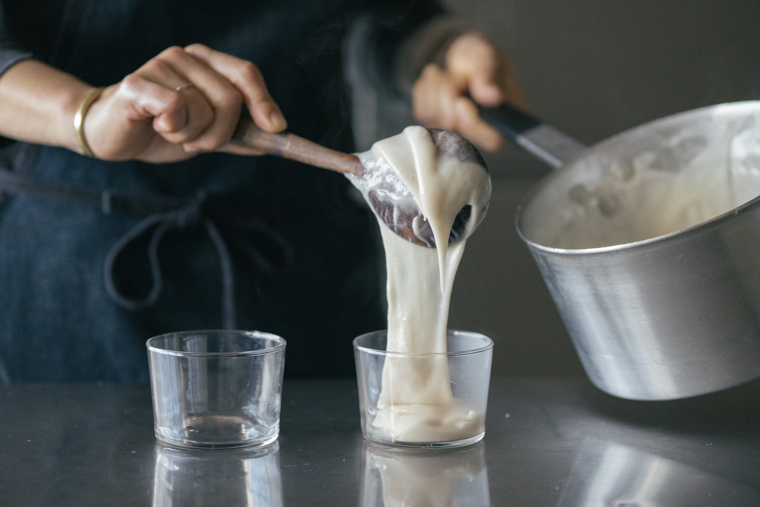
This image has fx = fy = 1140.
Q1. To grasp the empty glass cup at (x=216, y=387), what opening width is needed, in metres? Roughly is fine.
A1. Around 0.08 metres

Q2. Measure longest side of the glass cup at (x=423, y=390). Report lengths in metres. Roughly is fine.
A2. Around 0.08 metres

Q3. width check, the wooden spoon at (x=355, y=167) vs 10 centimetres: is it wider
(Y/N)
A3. N

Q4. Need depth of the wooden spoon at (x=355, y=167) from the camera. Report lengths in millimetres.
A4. Around 715 millimetres

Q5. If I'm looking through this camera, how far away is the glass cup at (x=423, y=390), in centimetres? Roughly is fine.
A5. Around 69 centimetres

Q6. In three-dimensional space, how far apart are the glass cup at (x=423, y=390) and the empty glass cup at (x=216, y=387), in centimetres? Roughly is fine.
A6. Around 13 centimetres

